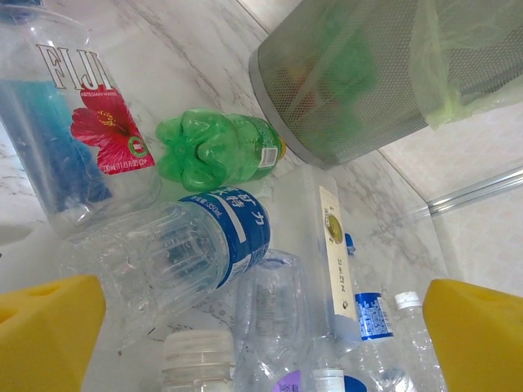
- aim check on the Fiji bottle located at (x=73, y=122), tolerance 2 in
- No.
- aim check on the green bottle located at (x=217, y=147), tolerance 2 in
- Yes.
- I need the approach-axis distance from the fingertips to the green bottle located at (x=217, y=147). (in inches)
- 6 in ahead.
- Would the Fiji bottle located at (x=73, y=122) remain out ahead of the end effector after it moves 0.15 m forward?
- No.
